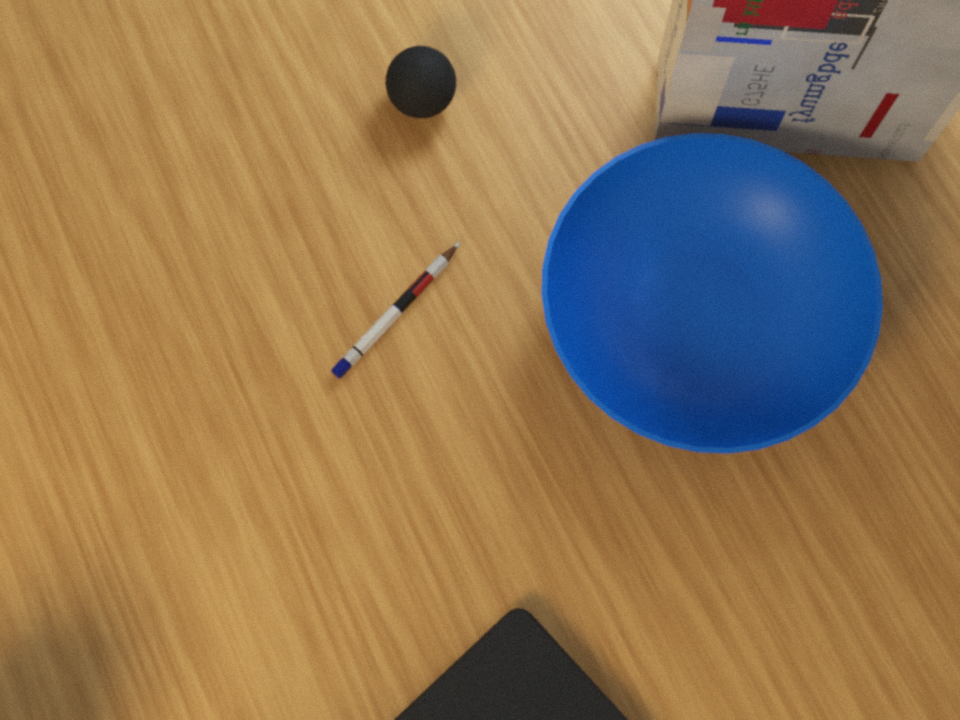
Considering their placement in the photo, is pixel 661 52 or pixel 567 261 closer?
pixel 567 261

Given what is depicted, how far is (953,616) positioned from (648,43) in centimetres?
38.1

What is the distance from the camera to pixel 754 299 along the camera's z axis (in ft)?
2.230

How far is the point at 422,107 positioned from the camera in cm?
69.1

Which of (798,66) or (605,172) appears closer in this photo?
(798,66)

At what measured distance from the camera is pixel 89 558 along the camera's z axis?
0.647 metres

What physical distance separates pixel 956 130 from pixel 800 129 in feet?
0.355

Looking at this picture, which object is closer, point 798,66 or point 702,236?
point 798,66

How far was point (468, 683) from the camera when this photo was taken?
24.17 inches

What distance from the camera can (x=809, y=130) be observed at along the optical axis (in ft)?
2.235

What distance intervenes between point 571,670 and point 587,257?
0.229 metres

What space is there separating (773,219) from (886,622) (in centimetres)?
23.3

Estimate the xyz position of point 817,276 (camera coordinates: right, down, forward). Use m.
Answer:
(0.192, -0.048, 0.668)

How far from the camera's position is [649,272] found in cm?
68.5

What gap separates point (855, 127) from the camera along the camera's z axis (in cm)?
67.3

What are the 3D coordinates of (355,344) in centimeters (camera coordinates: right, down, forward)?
(-7.2, -0.9, 67.5)

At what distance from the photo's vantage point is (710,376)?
667 millimetres

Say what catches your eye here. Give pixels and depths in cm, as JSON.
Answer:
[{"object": "ball", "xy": [420, 82], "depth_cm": 68.2}]
